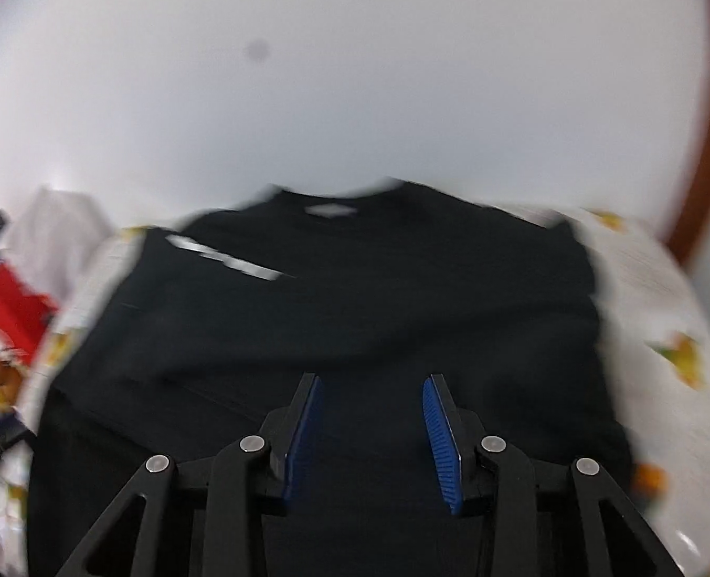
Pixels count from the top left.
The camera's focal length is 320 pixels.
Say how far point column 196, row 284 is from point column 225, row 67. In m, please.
0.250 metres
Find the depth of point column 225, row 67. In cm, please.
28.5 centimetres
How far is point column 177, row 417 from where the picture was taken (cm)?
23.1 centimetres
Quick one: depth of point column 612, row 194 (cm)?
34.0 centimetres
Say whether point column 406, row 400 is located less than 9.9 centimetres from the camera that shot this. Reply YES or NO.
NO
